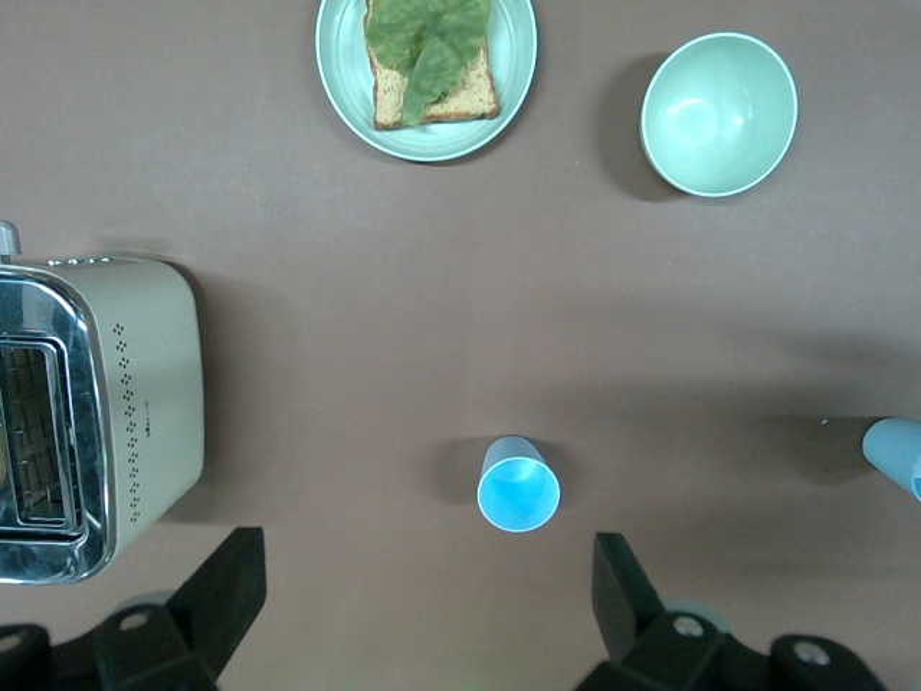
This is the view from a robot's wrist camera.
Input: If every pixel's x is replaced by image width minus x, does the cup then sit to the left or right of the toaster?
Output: Left.
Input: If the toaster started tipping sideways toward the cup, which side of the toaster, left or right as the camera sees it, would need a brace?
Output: Right.
